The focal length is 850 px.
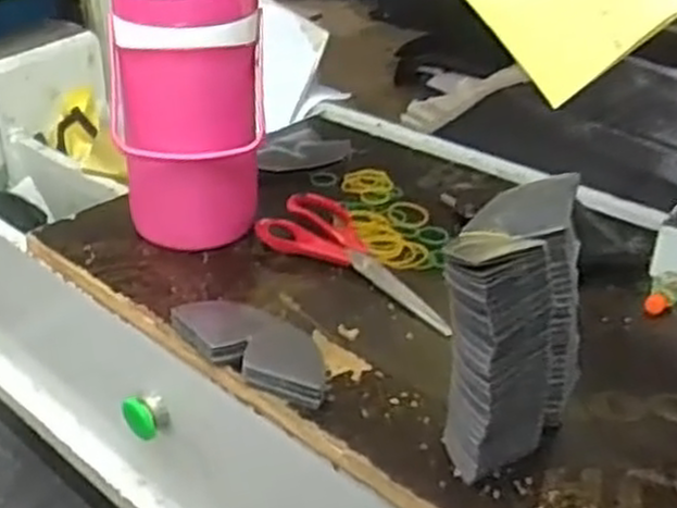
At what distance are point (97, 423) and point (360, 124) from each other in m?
0.47

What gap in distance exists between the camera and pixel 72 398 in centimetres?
88.1

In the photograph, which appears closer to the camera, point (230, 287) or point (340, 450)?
point (340, 450)

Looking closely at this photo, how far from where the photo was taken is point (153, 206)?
732 millimetres

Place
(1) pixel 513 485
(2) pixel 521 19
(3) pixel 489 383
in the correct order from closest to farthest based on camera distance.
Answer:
(3) pixel 489 383, (1) pixel 513 485, (2) pixel 521 19

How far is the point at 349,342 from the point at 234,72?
0.24 metres

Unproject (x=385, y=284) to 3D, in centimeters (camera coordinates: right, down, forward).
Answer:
(3.7, 2.5, 71.8)

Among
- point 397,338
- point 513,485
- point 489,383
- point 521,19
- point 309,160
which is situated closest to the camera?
point 489,383

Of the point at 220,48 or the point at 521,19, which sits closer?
the point at 220,48

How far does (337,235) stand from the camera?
76.3 centimetres

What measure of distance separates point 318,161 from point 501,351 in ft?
1.51

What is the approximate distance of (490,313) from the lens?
47.4 cm

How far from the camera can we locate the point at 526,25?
82.3 centimetres

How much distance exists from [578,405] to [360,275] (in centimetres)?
19.8

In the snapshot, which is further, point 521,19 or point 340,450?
point 521,19

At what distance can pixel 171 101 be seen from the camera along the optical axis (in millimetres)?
693

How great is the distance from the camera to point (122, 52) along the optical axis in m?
0.68

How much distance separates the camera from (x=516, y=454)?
0.55 metres

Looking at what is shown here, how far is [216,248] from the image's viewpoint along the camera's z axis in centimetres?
75.2

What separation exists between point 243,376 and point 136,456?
266 millimetres

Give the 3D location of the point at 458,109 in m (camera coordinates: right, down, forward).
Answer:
(0.279, -0.346, 2.075)

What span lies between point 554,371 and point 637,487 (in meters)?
0.08

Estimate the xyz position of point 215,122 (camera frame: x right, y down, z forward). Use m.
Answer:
(-0.102, -0.110, 0.699)
